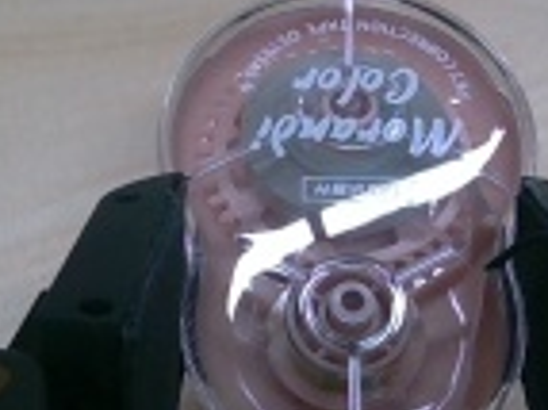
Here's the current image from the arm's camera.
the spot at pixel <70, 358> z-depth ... 7.2 cm
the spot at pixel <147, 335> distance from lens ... 7.7 cm
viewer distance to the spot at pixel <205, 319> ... 9.2 cm
